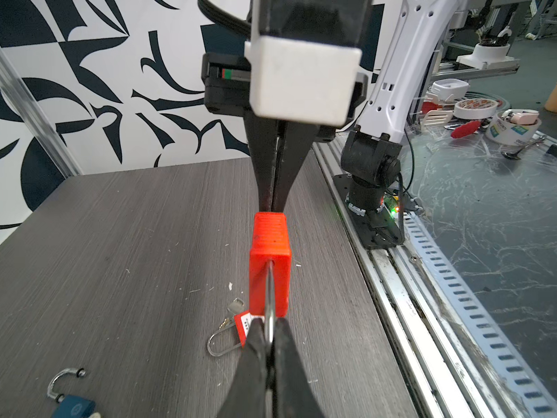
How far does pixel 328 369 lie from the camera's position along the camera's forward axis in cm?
29.3

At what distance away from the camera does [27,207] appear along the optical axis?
0.555 meters

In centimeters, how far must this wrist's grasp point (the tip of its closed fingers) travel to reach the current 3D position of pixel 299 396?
3.6

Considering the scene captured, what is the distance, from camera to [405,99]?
0.347m

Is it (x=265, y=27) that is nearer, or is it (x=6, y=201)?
(x=265, y=27)

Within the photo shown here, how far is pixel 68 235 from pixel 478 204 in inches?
32.73

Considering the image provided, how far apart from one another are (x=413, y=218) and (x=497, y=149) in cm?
35.2

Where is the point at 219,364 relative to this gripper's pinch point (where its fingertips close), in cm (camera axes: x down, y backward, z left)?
(13.6, -20.2, 6.9)

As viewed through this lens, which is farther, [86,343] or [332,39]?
[86,343]

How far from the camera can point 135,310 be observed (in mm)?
352

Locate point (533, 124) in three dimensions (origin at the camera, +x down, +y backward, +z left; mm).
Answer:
(-189, -577, -607)

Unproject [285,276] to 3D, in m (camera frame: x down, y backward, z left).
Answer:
(0.031, -0.117, -0.003)

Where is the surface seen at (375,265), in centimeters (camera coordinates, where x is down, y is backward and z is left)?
(8.5, -39.3, -15.7)

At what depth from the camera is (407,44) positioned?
32.4cm

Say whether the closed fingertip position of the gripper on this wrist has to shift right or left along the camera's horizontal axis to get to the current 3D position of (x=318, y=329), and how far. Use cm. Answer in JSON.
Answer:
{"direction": "right", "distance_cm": 5.8}

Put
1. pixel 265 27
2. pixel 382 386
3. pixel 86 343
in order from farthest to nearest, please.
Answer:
pixel 86 343 → pixel 382 386 → pixel 265 27

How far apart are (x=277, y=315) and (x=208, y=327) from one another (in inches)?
9.82

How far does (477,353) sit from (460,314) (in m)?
0.044

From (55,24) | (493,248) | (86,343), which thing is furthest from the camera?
(55,24)

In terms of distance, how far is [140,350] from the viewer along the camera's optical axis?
313 millimetres

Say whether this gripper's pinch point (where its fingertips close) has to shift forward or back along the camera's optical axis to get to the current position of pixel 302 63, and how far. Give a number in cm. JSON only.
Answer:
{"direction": "back", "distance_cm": 3.1}

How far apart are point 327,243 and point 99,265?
1.367 ft

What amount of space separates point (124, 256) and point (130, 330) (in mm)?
145

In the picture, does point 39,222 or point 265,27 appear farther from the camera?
point 39,222

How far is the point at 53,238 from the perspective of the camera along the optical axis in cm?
47.2

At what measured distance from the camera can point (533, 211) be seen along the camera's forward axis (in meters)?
0.446

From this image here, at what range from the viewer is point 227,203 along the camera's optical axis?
519 millimetres
